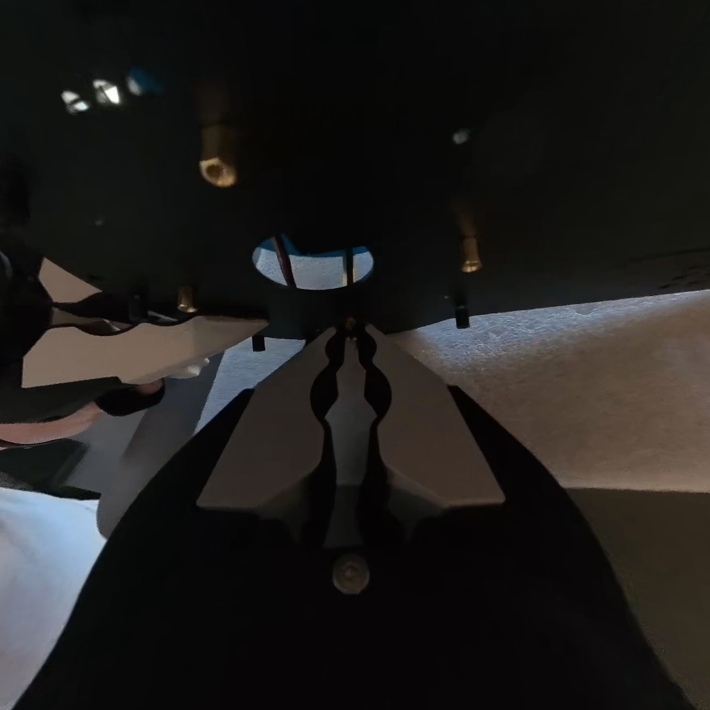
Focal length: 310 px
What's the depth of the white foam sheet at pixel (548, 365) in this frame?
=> Maybe 13.7 centimeters.
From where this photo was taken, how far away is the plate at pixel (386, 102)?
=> Depth: 5.4 centimeters.
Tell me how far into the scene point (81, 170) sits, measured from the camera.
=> The camera is 6.4 centimeters from point (81, 170).
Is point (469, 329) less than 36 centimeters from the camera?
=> Yes.
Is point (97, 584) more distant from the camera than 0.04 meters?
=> Yes.
